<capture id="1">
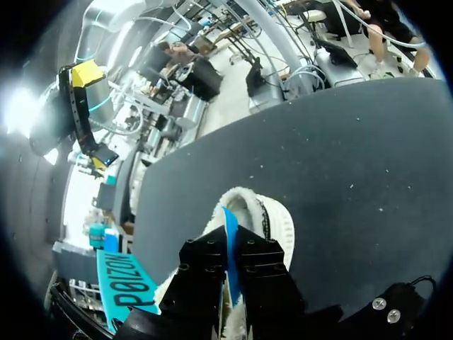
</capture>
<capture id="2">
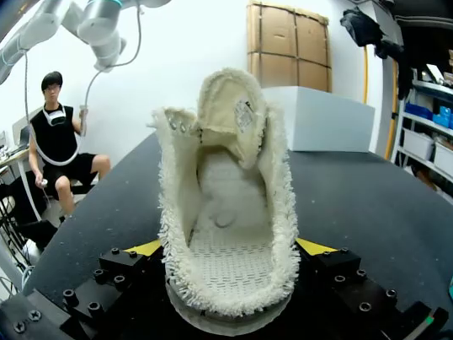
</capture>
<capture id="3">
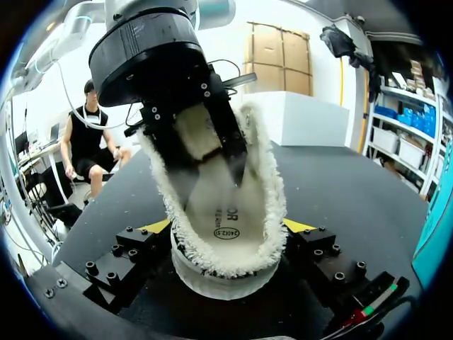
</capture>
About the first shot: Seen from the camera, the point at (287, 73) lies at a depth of 42.0 in.
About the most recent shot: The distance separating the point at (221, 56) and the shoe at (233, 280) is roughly 66.4 in.
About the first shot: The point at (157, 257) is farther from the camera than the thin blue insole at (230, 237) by 7.6 in.
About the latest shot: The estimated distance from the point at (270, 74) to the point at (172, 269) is 63.1 in.
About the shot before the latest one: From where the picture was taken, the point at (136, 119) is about 56.6 in away.
